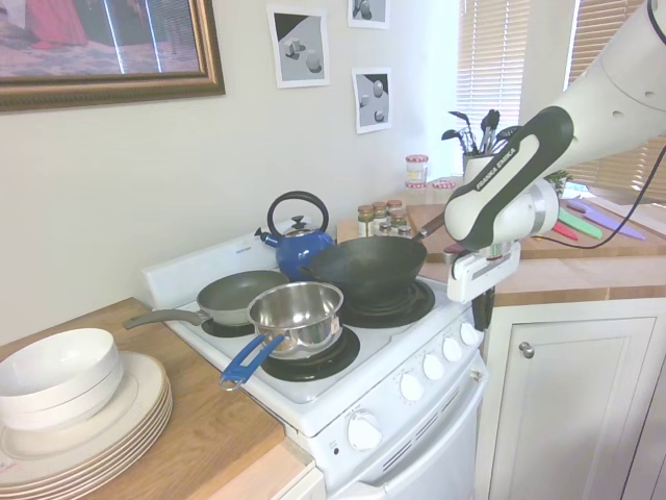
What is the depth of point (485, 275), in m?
0.758
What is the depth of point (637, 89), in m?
0.405
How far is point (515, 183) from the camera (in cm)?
52.0
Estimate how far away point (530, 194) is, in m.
0.613
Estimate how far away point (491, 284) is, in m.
0.780
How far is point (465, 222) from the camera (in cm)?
60.2
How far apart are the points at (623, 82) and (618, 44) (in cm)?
3.8
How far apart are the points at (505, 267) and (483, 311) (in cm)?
9.7
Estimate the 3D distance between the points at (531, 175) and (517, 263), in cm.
36.9
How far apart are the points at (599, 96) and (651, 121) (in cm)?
5.6
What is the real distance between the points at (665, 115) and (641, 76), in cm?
5.3
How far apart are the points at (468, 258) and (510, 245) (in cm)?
8.3
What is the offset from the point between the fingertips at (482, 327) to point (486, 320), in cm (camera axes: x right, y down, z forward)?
0.1, -1.8, -1.9
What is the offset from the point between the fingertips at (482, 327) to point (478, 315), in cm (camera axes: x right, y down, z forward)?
-1.5, -2.8, -1.7
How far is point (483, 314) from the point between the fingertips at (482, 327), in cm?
4.4
